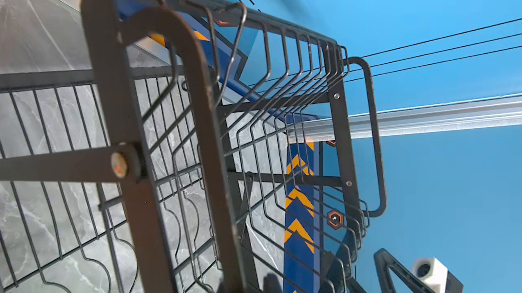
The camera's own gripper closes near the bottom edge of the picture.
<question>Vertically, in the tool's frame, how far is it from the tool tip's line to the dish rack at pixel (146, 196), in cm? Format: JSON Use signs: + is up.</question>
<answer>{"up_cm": 3.2}</answer>
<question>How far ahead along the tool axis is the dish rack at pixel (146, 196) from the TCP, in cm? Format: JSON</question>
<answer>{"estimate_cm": 0.8}</answer>
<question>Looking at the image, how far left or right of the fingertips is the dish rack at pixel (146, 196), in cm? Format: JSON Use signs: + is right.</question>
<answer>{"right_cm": -3.3}</answer>
